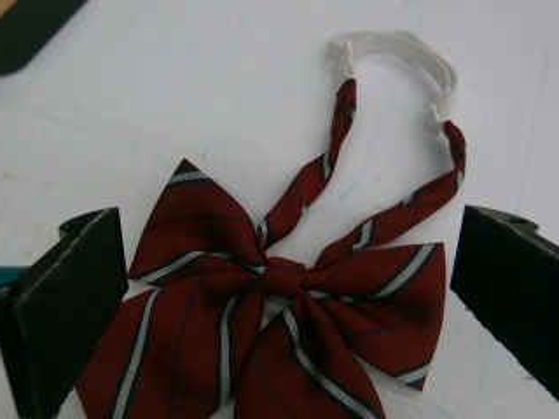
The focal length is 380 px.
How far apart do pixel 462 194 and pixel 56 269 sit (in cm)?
17.8

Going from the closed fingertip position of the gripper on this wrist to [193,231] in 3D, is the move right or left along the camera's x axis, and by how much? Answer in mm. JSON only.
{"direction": "left", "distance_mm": 37}

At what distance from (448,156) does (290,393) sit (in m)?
0.14

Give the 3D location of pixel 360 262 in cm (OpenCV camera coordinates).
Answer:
(3.2, 2.1, 15.3)

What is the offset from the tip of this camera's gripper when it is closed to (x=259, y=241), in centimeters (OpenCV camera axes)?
(-0.8, 0.7, 4.5)

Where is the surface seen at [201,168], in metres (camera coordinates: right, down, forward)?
(-0.039, -0.021, 0.188)

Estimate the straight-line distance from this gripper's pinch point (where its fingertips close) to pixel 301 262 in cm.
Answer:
6.2

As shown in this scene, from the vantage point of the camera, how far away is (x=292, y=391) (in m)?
0.14

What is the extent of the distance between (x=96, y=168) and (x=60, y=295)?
0.445 feet

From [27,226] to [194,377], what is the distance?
0.11m

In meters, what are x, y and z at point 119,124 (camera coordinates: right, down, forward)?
(-0.086, -0.046, 0.197)

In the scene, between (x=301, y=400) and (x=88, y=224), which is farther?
(x=301, y=400)

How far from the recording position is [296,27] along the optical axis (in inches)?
9.07

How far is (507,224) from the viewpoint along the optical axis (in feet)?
0.28

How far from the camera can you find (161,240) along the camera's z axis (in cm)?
16.2

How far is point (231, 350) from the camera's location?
147mm

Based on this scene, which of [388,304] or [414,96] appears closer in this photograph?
[388,304]

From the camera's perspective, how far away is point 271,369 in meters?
0.14

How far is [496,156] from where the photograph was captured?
0.20 metres

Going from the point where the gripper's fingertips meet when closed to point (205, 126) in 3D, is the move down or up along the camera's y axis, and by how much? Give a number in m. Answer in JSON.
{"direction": "up", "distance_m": 0.050}

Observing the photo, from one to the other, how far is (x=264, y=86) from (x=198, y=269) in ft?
0.36

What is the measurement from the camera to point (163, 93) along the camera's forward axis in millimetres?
207

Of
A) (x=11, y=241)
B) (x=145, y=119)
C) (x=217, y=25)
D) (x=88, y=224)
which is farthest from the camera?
(x=217, y=25)

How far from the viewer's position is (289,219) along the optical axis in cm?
17.2

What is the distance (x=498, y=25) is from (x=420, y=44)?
0.05 meters

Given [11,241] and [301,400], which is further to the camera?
[11,241]

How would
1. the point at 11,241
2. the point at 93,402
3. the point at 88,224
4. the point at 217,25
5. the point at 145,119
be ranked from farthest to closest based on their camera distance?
1. the point at 217,25
2. the point at 145,119
3. the point at 11,241
4. the point at 93,402
5. the point at 88,224
